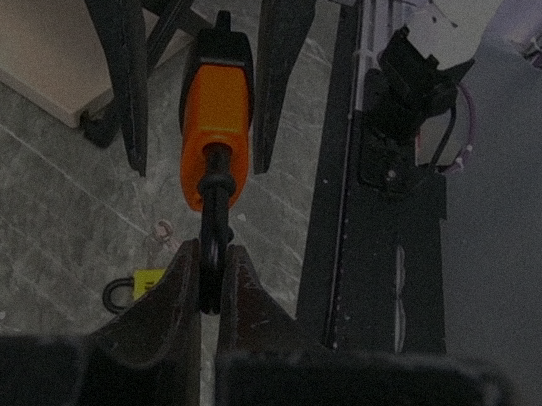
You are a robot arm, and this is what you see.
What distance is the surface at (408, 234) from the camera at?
About 56.8 cm
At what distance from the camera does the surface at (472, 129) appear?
About 68.2 cm
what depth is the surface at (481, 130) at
About 69.6 cm
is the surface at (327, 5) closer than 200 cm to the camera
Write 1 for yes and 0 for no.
1
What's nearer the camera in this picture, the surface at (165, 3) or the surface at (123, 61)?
The surface at (123, 61)
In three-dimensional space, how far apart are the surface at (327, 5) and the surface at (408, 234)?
About 39.8 cm
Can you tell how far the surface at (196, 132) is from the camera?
About 13.5 cm
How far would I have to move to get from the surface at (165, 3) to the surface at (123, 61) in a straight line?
About 36.4 cm
